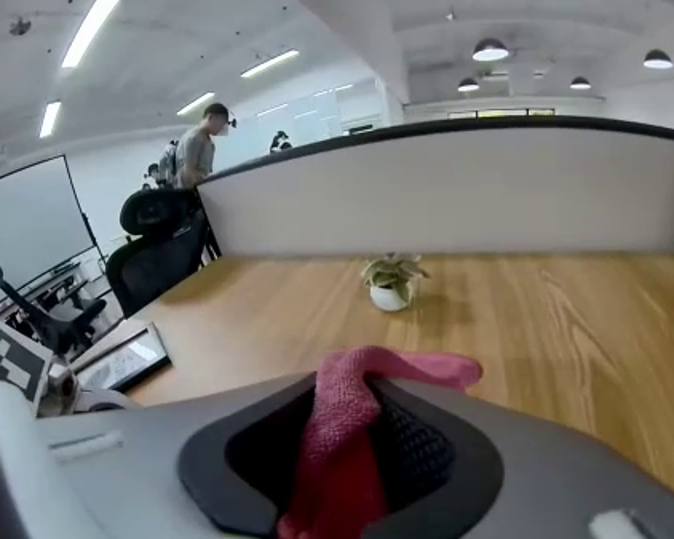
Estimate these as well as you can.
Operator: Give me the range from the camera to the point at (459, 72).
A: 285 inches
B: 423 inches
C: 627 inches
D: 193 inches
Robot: D
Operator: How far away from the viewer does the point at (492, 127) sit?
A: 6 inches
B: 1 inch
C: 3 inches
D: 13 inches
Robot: D
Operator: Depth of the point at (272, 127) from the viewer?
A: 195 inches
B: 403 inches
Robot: A
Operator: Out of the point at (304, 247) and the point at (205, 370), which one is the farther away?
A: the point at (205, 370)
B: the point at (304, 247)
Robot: B
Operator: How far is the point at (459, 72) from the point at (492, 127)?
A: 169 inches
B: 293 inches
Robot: B
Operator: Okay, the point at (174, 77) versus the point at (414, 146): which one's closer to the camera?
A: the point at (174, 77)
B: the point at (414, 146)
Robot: B
